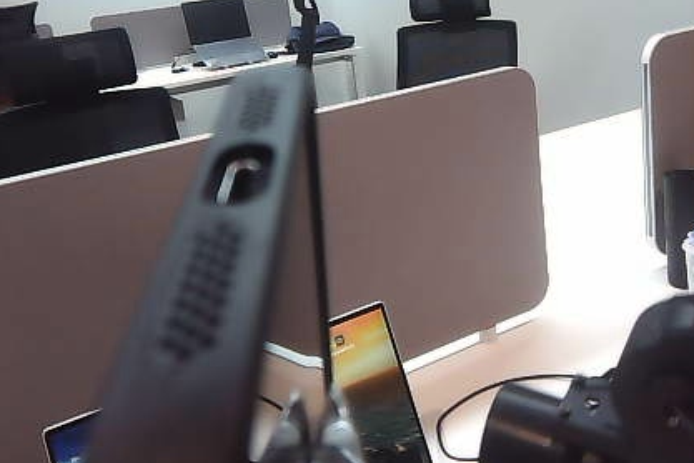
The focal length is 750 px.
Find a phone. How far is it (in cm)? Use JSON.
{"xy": [366, 363], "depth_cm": 67.8}
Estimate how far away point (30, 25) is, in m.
2.964
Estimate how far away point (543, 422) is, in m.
0.361
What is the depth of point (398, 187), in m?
0.868
